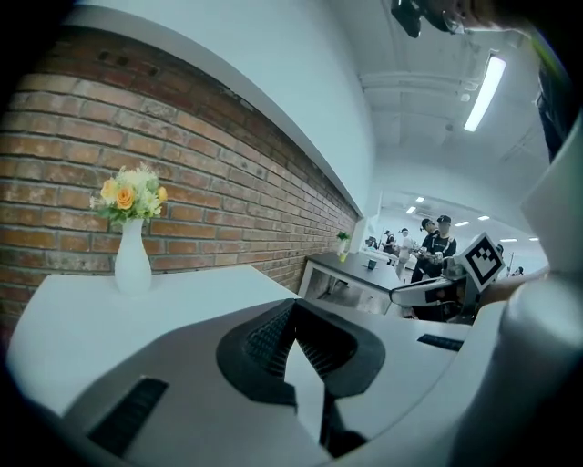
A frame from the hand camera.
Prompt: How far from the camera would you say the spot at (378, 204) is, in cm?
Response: approx. 249.2 centimetres

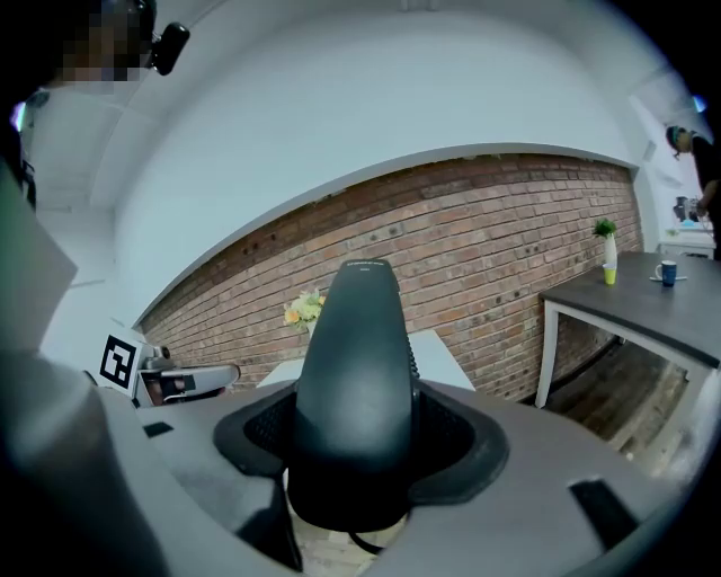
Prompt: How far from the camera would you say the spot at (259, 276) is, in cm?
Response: approx. 75.5 centimetres

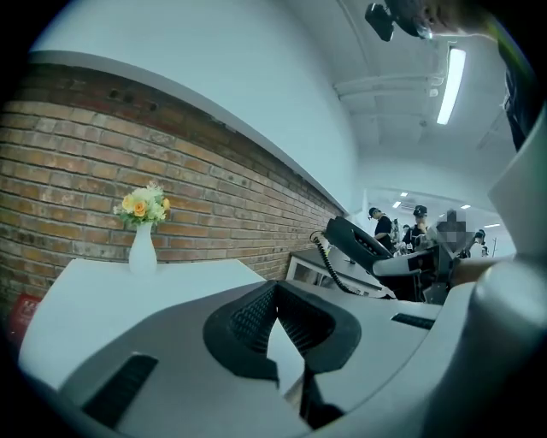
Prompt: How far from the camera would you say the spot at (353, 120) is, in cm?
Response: approx. 178.5 centimetres

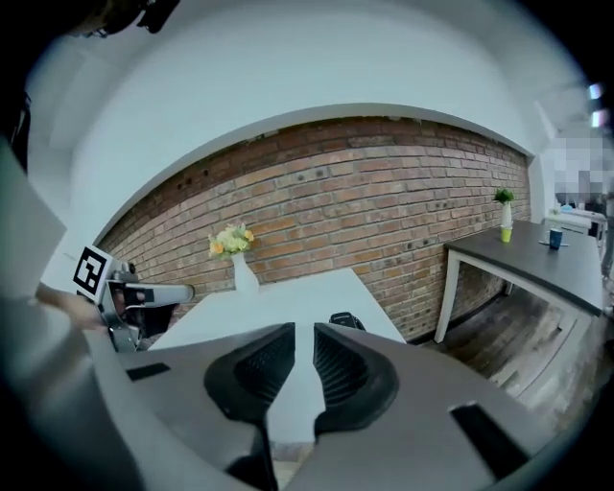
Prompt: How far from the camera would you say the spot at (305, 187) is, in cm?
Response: approx. 58.8 centimetres

